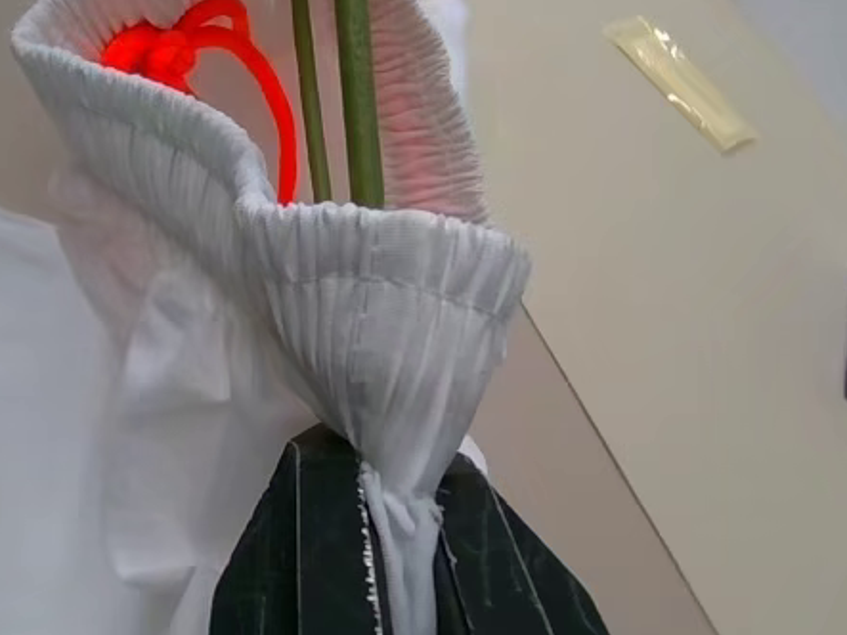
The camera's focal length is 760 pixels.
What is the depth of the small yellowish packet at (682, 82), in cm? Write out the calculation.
Physical size ≈ 13.4 cm
Edge pixels: (621, 19), (744, 146)
Size in pixels = sqrt((744 - 621)^2 + (146 - 19)^2) = 177 px
Distance from the camera = focal length * physical size / size in pixels = 760 * 13.4 / 177 = 57.5 cm
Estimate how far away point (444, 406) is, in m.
0.074
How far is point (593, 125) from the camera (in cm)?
47.3
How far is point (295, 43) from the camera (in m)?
0.136
